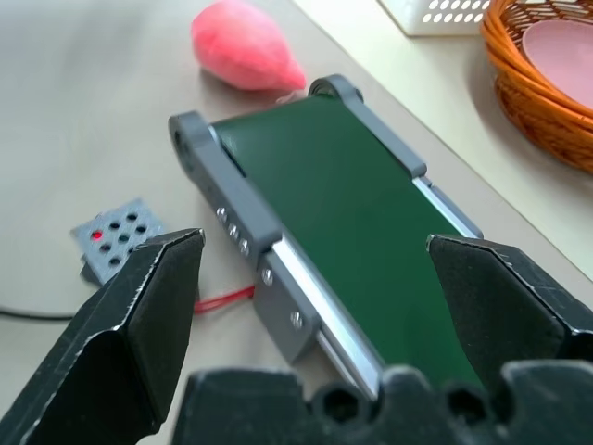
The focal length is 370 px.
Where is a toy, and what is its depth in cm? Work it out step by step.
Pixel: (239, 44)
Edges: (196, 18), (305, 83)
Size in the image = √((305 − 196)² + (83 − 18)²) = 127 px
Real size ≈ 9.8 cm
Depth = focal length × real size ÷ size in the image = 370 × 9.8 ÷ 127 = 28.6 cm
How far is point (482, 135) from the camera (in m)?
0.33
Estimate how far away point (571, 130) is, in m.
0.28
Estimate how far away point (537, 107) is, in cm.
28.5
